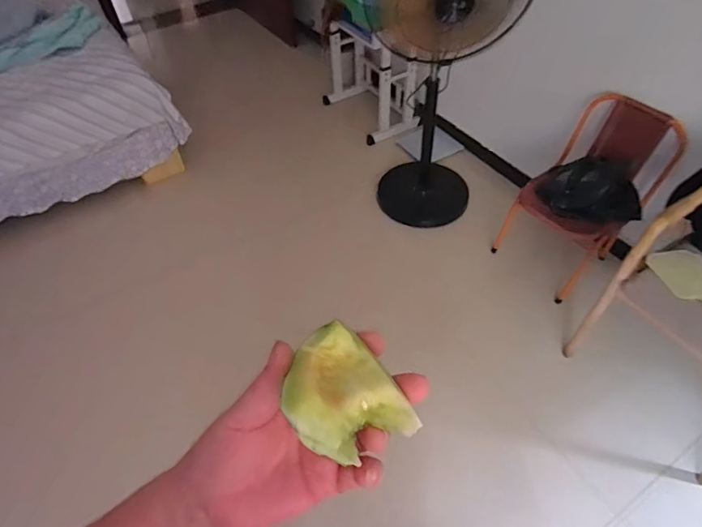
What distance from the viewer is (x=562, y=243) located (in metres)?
1.68

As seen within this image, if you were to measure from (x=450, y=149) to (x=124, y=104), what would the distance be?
1.51 meters

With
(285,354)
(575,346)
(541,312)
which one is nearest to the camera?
(285,354)

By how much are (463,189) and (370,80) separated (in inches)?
39.40

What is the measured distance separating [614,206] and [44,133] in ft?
7.17

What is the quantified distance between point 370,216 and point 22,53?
1.72 meters

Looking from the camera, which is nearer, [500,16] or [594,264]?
[500,16]

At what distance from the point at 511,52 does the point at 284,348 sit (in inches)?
84.35

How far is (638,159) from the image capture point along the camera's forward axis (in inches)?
59.60

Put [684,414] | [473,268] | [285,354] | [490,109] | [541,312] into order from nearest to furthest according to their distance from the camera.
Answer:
[285,354] → [684,414] → [541,312] → [473,268] → [490,109]

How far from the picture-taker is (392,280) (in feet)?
6.90

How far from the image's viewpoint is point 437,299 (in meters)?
1.96

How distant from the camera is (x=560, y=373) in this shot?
62.62 inches

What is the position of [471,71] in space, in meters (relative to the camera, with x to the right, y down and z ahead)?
(0.564, -0.898, 2.143)

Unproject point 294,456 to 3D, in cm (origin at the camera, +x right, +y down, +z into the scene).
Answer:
(-3.5, 12.0, 28.4)

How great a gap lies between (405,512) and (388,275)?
1.04m

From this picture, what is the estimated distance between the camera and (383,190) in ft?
7.32

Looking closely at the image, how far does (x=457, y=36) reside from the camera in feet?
5.07

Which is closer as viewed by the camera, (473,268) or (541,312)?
(541,312)

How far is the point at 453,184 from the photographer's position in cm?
207.5

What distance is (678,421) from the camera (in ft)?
4.42

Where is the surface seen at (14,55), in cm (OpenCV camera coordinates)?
(-147.8, -91.2, 200.7)

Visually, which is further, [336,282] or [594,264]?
[336,282]
